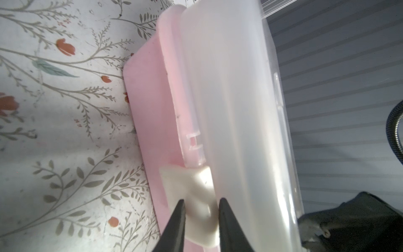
- depth from camera for the white latch at pixel (191, 185)
Tell me briefly.
- Somewhere near 9.2cm.
- From what the wrist cam shows, up or down to be dead-on the white latch at pixel (191, 185)? Tell me briefly.
- Up.
- To get my fingers lined up with the white latch at pixel (191, 185), which way and how far do I move sideways? Tell me briefly.
- My estimate is 0.6cm left.
